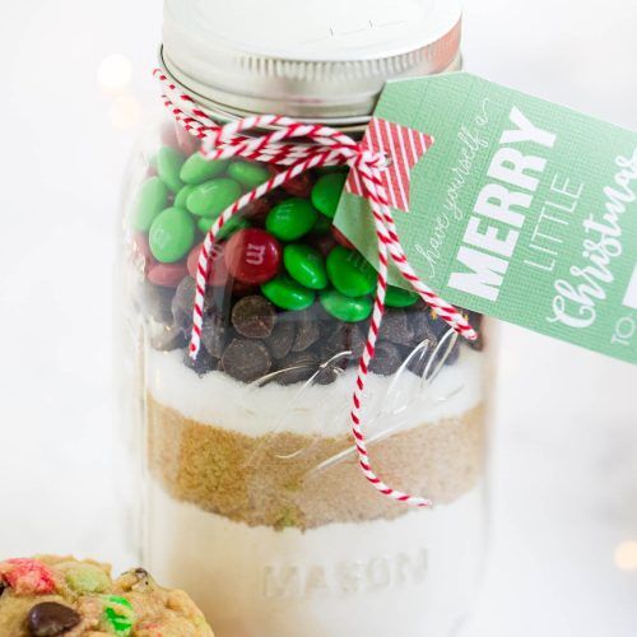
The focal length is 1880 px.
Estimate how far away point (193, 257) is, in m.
0.450
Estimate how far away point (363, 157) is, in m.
0.430
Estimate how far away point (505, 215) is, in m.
0.439
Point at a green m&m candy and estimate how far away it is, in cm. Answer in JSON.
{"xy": [213, 198], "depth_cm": 44.2}
